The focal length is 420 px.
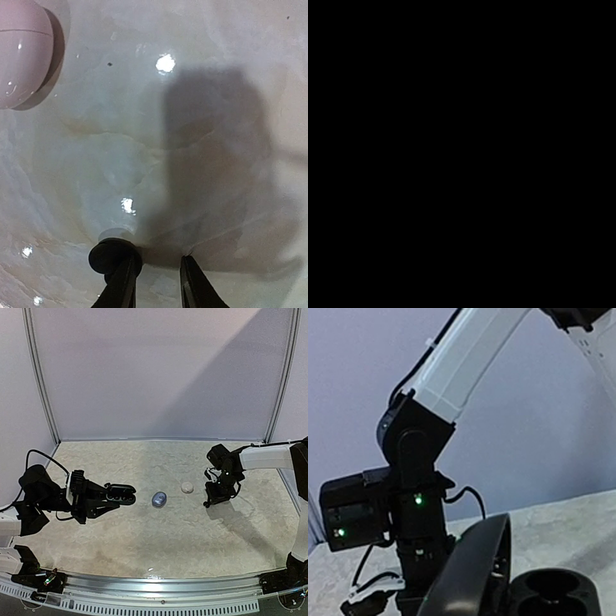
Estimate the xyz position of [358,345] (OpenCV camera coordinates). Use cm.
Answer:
(-21.3, -22.8, 81.9)

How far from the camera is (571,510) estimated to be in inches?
28.32

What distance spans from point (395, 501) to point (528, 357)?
1.438 ft

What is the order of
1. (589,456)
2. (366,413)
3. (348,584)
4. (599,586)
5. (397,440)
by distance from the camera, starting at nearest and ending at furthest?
(397,440)
(599,586)
(348,584)
(589,456)
(366,413)

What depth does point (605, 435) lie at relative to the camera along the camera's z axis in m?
0.766

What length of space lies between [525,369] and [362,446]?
38.0 cm

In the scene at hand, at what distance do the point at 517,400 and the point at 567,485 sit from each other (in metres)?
0.196

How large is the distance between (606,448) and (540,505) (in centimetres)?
16.8

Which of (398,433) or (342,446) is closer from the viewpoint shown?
(398,433)

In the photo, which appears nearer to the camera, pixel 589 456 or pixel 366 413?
pixel 589 456

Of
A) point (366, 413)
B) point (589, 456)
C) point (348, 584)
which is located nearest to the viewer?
point (348, 584)

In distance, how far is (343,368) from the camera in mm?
844

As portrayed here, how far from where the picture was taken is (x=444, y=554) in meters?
0.440

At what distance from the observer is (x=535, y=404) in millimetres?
776

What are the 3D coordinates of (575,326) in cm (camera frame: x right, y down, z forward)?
(12.3, -15.3, 44.6)

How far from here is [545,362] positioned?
0.746 metres

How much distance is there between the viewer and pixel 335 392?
865mm

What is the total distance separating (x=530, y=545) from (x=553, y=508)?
120mm

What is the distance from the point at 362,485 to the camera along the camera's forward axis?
1.361 ft

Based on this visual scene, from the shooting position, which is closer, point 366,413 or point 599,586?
point 599,586

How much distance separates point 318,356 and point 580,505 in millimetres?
605

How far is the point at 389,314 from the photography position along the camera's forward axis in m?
0.783

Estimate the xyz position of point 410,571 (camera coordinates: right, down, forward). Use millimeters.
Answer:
(-56, 114, 436)
